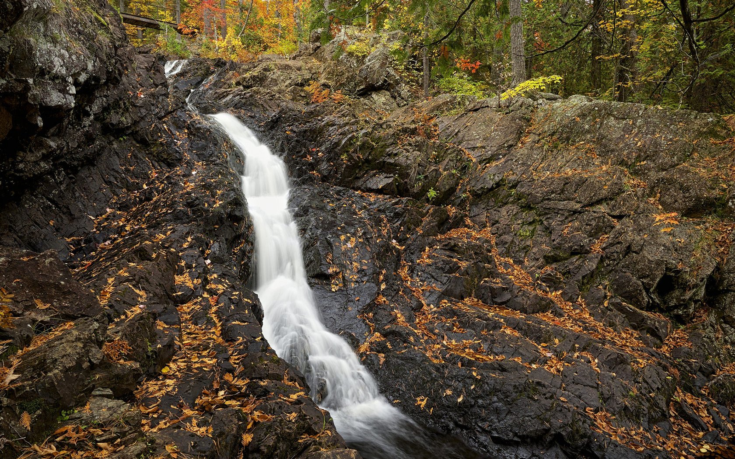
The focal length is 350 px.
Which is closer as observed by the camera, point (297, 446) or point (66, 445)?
point (66, 445)

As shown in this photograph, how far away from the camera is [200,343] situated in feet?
16.5

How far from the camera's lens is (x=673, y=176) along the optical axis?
829 cm

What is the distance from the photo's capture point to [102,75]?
7293 mm

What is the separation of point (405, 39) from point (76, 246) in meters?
7.04

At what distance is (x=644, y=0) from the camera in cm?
941

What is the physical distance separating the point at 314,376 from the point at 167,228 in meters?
3.93

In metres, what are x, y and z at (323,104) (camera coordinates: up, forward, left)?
(4.40, 12.49, 1.56)

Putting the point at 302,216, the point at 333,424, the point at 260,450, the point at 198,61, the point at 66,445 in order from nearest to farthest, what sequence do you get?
the point at 66,445 < the point at 260,450 < the point at 333,424 < the point at 302,216 < the point at 198,61

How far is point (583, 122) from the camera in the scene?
9641 mm

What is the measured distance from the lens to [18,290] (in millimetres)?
4012

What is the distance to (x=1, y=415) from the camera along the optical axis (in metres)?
2.82

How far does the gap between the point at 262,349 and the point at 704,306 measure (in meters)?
8.59

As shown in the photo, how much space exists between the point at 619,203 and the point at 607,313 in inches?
108

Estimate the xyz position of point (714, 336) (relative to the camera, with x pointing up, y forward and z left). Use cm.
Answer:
(-206, 684, -669)

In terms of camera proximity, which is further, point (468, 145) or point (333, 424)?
point (468, 145)

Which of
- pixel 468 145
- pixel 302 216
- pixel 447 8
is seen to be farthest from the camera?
pixel 468 145

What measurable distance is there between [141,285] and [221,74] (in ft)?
49.4

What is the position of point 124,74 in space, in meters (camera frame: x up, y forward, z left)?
(3.82, 8.74, 5.99)

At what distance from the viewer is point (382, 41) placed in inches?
615

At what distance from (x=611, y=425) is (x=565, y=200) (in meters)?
5.21

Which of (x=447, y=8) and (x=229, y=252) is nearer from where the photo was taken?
(x=447, y=8)

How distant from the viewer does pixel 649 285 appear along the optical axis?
7.52 meters
